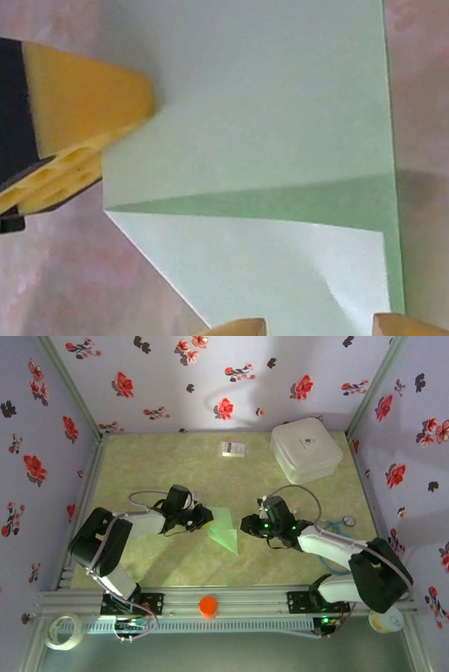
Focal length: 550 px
Q: Please identify which of the spot at x=394, y=114 and the spot at x=215, y=138 is nearest the camera.
A: the spot at x=394, y=114
Q: So how far away from us is the sheet at x=256, y=72 in this picture?
A: approx. 0.177 meters
Q: Let me know the depth of the spot at x=148, y=186.
A: approx. 0.188 meters
Q: Is the spot at x=442, y=291 less than 0.3 meters from the camera? Reply YES or NO.
A: YES
